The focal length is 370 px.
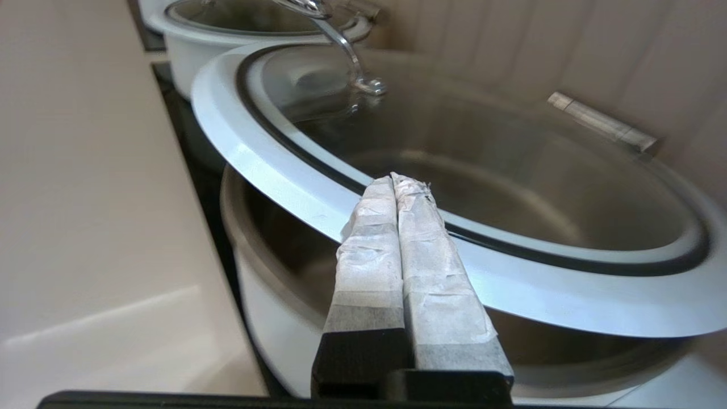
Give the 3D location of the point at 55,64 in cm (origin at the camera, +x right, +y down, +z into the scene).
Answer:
(-56.3, -26.2, 64.4)

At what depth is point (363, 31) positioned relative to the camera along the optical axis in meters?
0.582

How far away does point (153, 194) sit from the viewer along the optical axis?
0.376m

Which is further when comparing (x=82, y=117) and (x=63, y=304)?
(x=82, y=117)

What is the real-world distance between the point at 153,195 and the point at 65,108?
29.1cm

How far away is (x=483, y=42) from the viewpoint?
1.814 feet

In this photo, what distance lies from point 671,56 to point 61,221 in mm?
618

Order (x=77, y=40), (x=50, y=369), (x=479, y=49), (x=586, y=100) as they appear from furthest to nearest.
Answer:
(x=77, y=40) → (x=479, y=49) → (x=586, y=100) → (x=50, y=369)

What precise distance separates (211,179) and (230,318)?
0.189 metres

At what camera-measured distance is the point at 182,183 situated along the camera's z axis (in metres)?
0.397

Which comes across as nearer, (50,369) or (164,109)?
(50,369)

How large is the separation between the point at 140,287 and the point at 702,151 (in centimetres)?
53.6

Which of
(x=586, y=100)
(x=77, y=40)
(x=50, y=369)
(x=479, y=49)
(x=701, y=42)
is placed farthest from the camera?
(x=77, y=40)

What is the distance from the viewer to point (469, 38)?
0.572 metres

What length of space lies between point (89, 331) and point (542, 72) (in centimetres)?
56.3

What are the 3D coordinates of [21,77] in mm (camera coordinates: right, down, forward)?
(-571, -218, 590)

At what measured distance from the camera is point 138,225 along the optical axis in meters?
0.340

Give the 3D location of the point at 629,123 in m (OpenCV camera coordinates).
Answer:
(0.300, -0.097, 0.403)

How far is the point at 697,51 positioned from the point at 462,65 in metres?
0.313

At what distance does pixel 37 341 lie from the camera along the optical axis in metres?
0.249

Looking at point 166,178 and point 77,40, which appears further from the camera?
point 77,40

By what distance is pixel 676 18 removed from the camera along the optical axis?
34.4 cm

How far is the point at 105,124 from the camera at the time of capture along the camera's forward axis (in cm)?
48.8
